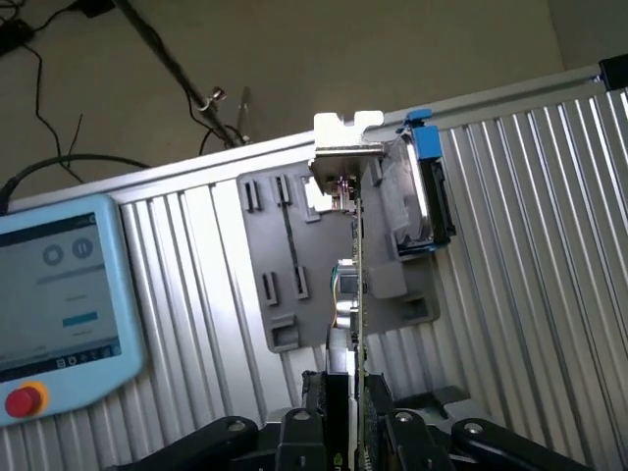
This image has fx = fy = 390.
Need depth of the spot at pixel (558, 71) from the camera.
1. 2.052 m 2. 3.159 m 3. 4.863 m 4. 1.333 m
4.
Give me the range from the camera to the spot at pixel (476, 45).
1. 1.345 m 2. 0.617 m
1.
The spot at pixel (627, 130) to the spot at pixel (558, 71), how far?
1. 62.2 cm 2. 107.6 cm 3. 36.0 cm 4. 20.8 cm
2.
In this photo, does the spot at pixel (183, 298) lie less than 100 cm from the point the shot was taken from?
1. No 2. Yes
2.
